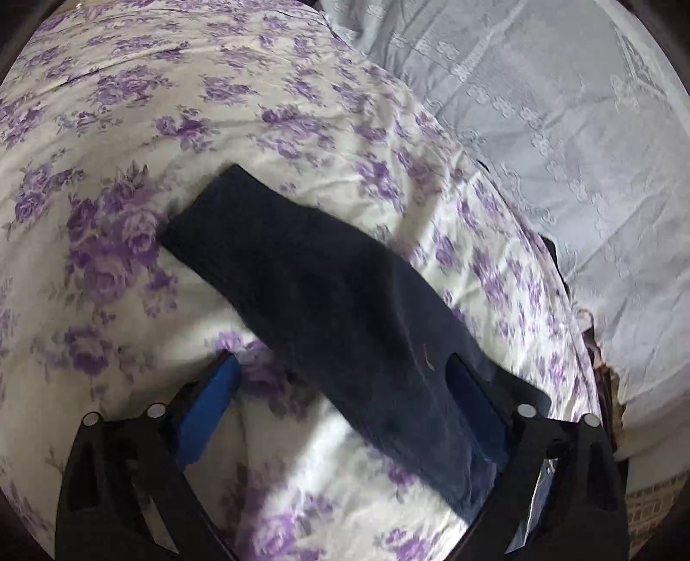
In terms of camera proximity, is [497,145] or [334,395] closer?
[334,395]

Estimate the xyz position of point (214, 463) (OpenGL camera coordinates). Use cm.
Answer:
(-4.7, -6.7, -7.3)

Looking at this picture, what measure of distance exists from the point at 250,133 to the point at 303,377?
0.15 m

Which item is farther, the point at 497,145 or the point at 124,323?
the point at 497,145

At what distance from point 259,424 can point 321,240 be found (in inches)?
3.55

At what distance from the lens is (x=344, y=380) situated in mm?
105

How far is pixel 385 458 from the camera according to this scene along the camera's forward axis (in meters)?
0.10

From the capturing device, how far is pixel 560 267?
45.3 centimetres

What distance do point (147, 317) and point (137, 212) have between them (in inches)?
1.97

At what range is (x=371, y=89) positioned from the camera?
336 millimetres

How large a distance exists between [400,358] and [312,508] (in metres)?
0.08

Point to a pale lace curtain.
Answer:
(560,129)

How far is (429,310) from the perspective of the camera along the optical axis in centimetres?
14.8

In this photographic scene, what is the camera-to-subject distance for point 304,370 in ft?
0.34

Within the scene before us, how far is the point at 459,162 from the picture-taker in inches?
13.44

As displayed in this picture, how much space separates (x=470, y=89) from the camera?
15.24 inches

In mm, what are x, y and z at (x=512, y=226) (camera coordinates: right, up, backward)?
(264, 89, -344)

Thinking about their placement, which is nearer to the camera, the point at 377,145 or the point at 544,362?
the point at 377,145
